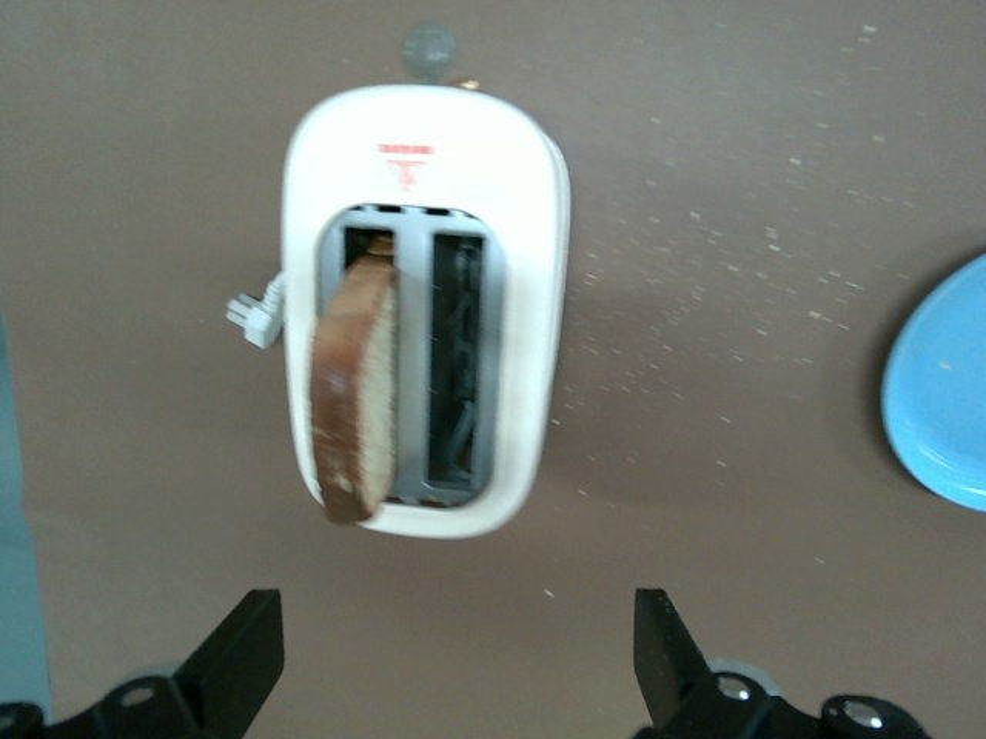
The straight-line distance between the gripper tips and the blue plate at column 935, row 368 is 40.3cm.
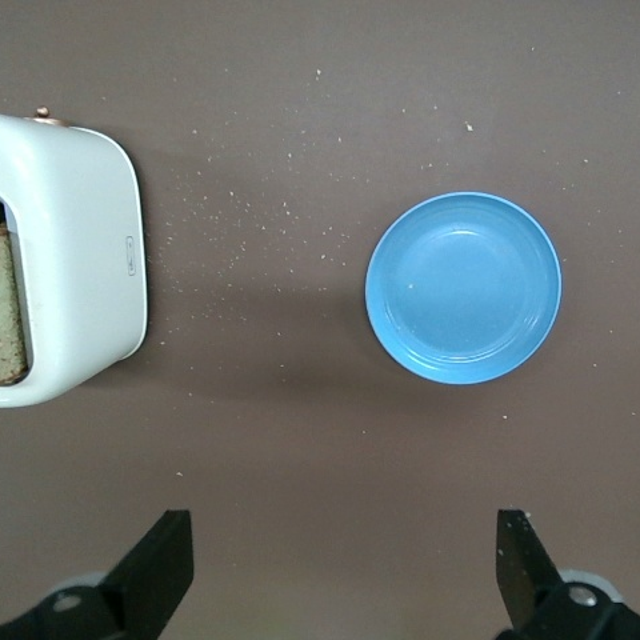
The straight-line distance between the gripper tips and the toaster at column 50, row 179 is 35.5cm.
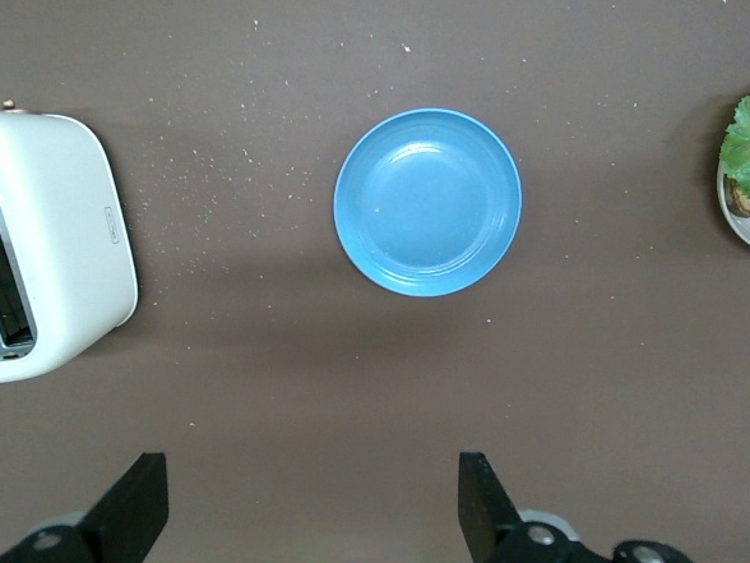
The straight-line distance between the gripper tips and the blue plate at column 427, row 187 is 41.2cm.
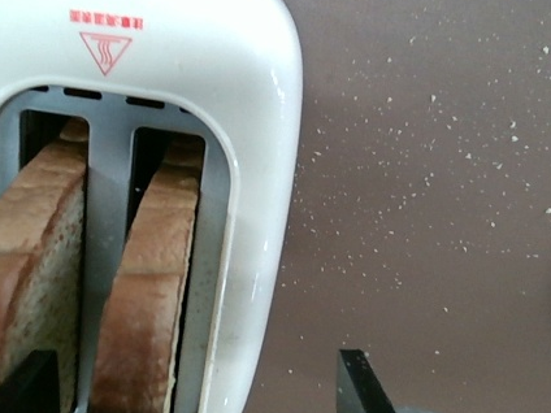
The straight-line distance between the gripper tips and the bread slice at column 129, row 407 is 4.3cm.
